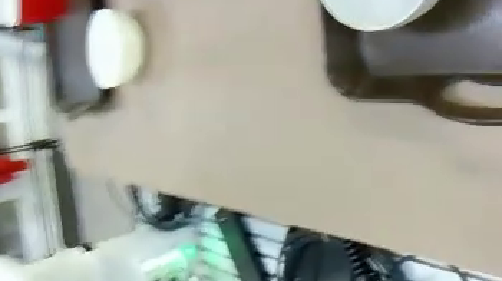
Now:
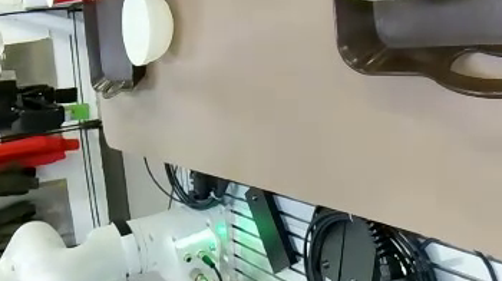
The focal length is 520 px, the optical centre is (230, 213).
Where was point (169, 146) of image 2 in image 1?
[138, 168]
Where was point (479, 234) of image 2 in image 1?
[467, 249]
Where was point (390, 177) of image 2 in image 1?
[376, 200]
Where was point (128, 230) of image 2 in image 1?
[94, 251]
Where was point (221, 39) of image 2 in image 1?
[196, 62]
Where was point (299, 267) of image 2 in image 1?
out of view
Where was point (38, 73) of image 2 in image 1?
out of view
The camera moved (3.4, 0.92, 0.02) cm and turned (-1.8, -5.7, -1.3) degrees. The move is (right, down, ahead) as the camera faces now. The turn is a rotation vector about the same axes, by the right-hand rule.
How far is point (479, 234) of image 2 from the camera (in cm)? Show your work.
Same point in image 1: (467, 249)
Lens distortion: too large to triangulate
Depth ~ 33.9 cm
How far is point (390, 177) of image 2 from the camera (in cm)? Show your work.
Same point in image 1: (376, 200)
Lens distortion: too large to triangulate
Depth ~ 40.8 cm
